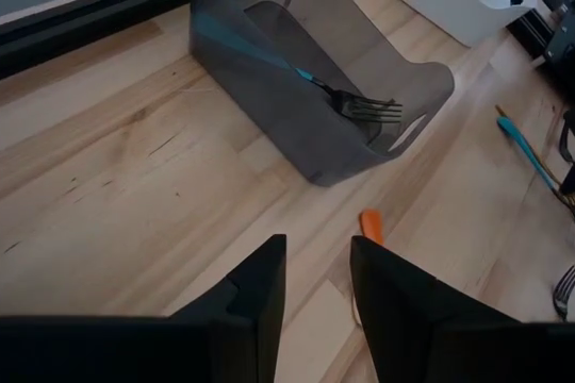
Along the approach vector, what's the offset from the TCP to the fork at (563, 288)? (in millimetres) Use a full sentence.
Projected onto the approach axis, the distance from the fingertips to the fork at (563, 288) comes to 229 millimetres.
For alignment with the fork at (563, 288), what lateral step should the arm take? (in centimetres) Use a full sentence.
To line the gripper up with the fork at (563, 288), it needs to move 29.4 centimetres to the right.
